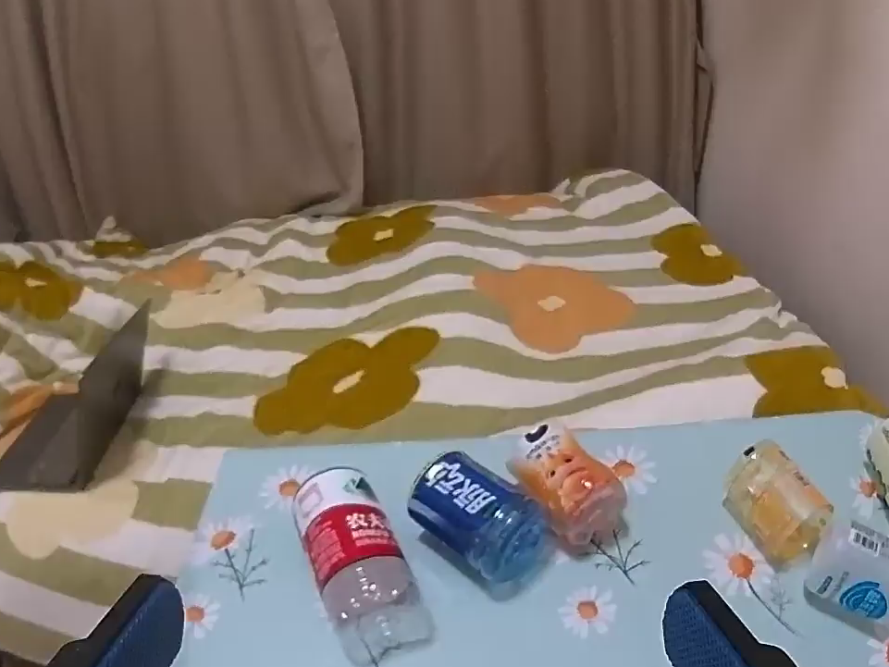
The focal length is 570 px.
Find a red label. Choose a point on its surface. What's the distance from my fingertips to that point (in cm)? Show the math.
Where the fingertips would meet: at (426, 566), depth ~ 13.1 cm
Red label: at (345, 535), depth ~ 36.8 cm
Ahead = object depth - fingertip depth = 36.8 - 13.1 = 23.7 cm
Right of the fingertips ~ -5.3 cm
Down from the fingertips ~ 4.2 cm
Total distance = sqrt(ahead**2 + right**2 + down**2) = sqrt(23.7**2 + (-5.3)**2 + 4.2**2) = 24.6 cm
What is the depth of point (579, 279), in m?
1.08
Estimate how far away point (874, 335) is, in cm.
83.2
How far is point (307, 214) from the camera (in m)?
1.47
